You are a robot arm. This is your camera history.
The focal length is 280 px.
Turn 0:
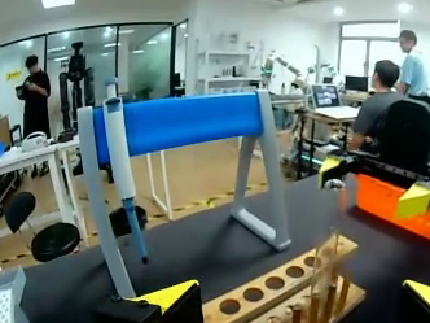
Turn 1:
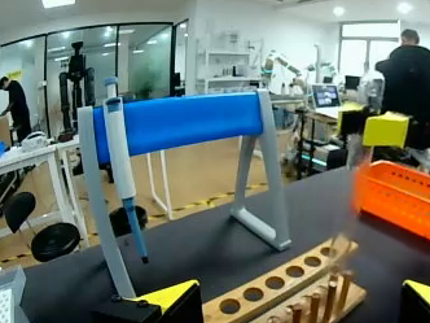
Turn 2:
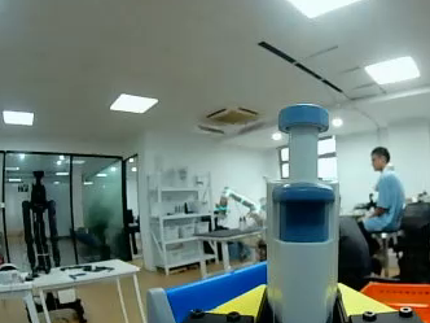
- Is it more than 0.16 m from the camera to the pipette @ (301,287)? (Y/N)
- N
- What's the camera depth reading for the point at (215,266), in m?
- 4.71 m
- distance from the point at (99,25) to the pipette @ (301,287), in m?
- 2.61 m
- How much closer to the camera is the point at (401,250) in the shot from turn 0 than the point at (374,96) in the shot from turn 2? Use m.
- 3.15 m
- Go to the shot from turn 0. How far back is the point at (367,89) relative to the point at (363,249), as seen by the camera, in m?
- 4.71 m
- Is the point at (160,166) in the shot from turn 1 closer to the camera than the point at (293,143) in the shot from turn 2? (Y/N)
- N
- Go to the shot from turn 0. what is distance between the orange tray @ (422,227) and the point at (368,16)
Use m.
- 5.72 m
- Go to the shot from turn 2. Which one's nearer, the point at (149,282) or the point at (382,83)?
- the point at (382,83)
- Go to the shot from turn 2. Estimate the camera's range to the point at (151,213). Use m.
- 4.88 m
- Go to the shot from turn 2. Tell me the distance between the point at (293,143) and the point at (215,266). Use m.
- 4.99 m
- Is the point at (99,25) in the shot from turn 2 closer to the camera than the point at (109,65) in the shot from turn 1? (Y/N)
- Y
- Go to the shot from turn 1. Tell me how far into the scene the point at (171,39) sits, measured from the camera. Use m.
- 5.71 m
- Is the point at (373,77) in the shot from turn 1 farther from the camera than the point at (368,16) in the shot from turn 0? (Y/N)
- N
